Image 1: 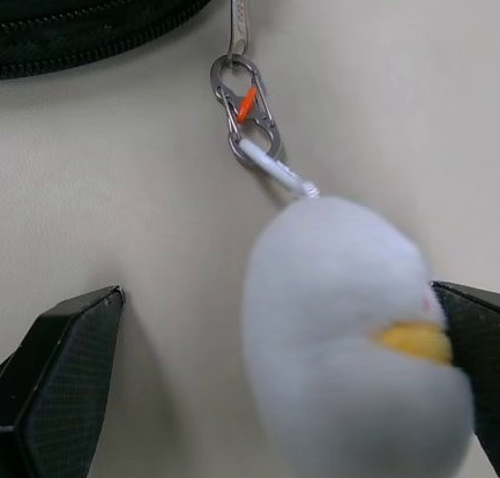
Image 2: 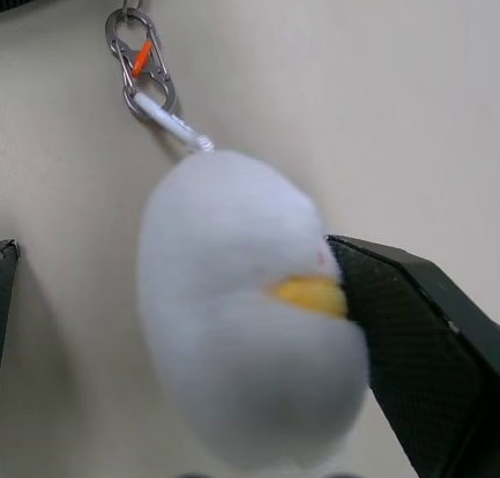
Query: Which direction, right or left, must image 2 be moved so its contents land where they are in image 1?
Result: Right
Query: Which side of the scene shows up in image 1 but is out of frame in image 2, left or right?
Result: Left
